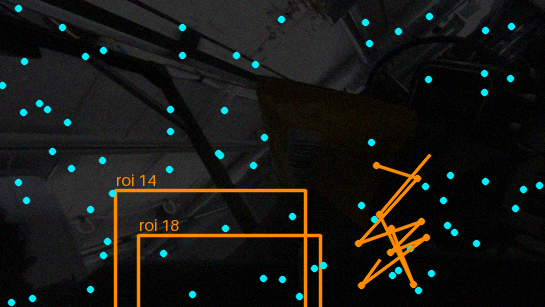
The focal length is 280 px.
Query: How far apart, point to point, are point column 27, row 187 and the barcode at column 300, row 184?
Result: 3.15m.
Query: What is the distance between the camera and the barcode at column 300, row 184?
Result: 0.10m.
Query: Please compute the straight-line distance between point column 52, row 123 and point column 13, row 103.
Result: 0.34m.
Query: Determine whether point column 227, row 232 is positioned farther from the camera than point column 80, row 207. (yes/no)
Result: Yes.
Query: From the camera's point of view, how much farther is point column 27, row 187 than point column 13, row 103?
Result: 0.35m.
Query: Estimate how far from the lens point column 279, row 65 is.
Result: 3.30m.
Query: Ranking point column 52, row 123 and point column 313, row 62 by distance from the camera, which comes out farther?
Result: Point column 313, row 62.
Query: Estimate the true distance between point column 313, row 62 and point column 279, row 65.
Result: 0.63m.
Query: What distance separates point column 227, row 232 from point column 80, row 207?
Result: 2.40m.
